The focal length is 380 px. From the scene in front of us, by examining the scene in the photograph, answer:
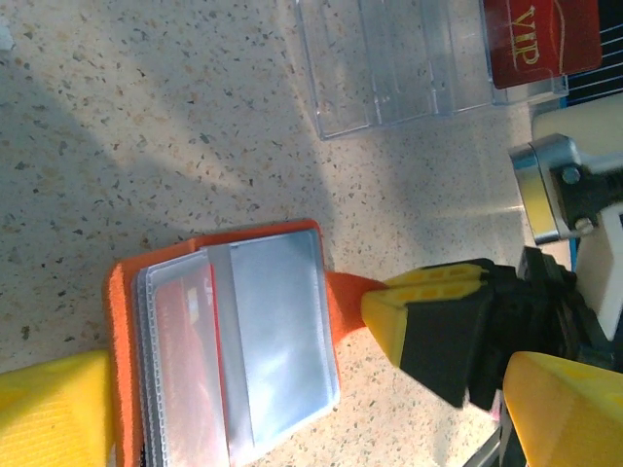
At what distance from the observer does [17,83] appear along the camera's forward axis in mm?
122

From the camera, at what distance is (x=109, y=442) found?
84 mm

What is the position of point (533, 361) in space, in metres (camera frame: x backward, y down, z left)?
(-0.083, 0.029, -0.049)

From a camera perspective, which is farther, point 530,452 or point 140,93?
point 140,93

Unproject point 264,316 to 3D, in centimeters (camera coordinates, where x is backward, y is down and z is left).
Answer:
(-17.2, 3.8, 2.1)

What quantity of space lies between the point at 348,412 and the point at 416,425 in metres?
0.078

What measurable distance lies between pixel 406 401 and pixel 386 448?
3.3cm

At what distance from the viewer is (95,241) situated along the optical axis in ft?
0.444

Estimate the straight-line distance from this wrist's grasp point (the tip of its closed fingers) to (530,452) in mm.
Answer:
51

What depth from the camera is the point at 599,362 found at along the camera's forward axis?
0.134 m

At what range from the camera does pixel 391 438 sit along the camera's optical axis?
25.0cm

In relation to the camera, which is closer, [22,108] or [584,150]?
[22,108]

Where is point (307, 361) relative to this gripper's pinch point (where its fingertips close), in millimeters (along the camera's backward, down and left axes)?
(-94, 29, 3)

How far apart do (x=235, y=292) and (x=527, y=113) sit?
444 mm

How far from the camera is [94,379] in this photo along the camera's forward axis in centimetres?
7.8

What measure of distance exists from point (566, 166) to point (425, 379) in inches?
4.39

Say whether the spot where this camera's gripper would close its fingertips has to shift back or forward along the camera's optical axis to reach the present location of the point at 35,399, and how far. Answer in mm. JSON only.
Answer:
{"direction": "back", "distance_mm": 28}

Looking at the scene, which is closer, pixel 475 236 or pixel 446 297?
pixel 446 297

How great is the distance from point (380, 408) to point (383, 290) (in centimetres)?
9.0

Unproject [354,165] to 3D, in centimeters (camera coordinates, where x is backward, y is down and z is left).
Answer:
(-23.3, -4.1, -2.7)

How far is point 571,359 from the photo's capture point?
0.140 metres

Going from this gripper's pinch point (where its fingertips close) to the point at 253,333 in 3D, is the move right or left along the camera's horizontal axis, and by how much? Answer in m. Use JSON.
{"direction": "left", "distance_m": 0.027}

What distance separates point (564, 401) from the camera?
0.074 m

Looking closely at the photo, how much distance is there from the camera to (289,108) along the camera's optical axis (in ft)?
0.654

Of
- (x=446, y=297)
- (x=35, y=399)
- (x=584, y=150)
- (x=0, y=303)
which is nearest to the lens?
(x=35, y=399)

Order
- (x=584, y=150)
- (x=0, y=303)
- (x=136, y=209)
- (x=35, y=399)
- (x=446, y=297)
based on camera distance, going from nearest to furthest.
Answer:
1. (x=35, y=399)
2. (x=0, y=303)
3. (x=136, y=209)
4. (x=446, y=297)
5. (x=584, y=150)

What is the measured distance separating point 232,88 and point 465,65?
0.430 ft
